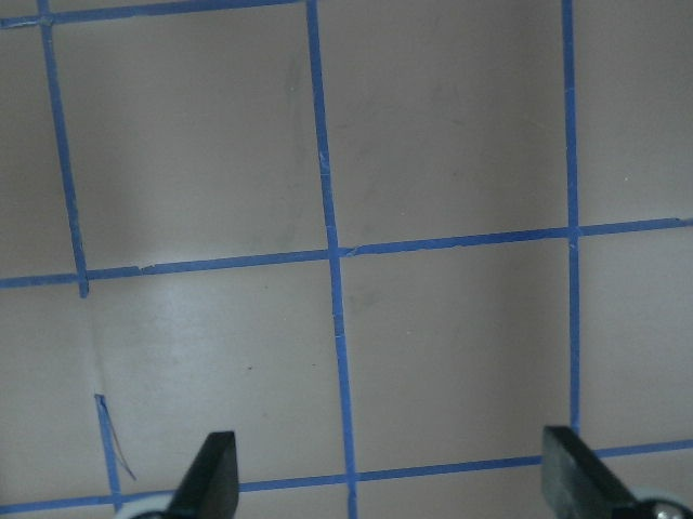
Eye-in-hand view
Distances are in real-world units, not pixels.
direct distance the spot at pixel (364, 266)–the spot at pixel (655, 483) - 396 millimetres
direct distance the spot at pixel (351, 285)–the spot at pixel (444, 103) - 197 millimetres
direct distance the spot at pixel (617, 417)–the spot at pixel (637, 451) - 46 millimetres
